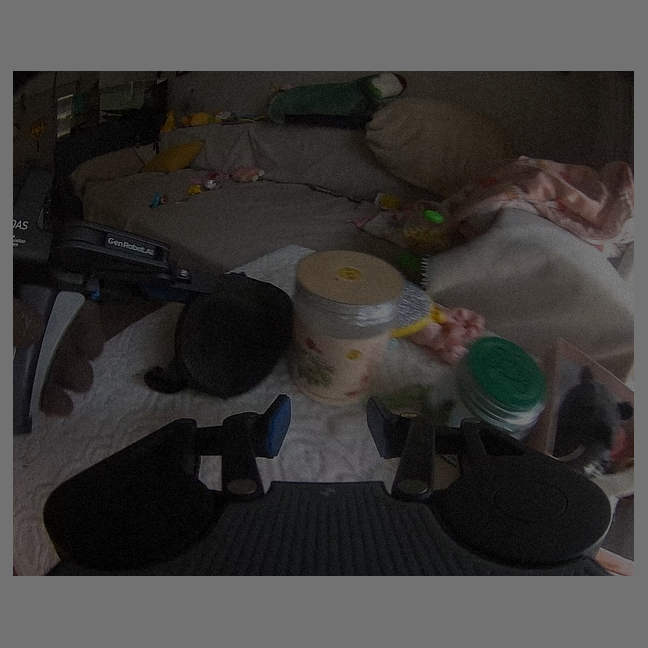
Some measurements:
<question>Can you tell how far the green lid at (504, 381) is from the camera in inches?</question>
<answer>The camera's distance to the green lid at (504, 381) comes out to 6.0 inches.</answer>
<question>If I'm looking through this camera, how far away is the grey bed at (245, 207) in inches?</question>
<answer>The distance from the camera to the grey bed at (245, 207) is 30.4 inches.</answer>
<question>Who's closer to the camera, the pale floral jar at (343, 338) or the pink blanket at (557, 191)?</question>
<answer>Looking at the pale floral jar at (343, 338) and the pink blanket at (557, 191), the camera sits closer to the pale floral jar.</answer>
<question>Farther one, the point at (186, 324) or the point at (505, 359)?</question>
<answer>Of the two, the point at (186, 324) and the point at (505, 359), the farther is the point at (186, 324).</answer>
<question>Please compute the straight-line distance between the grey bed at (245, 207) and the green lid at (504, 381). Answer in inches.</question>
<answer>The actual distance between the grey bed at (245, 207) and the green lid at (504, 381) is close to 32.2 inches.</answer>
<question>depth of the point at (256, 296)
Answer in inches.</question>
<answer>The point at (256, 296) is at a depth of 9.5 inches.</answer>
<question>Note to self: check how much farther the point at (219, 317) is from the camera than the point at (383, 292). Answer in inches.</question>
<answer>Taking the point at (383, 292) as the reference, the point at (219, 317) is farther away by 1.7 inches.</answer>
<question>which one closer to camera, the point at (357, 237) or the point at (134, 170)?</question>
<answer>Of the point at (357, 237) and the point at (134, 170), nearest the camera position is the point at (357, 237).</answer>
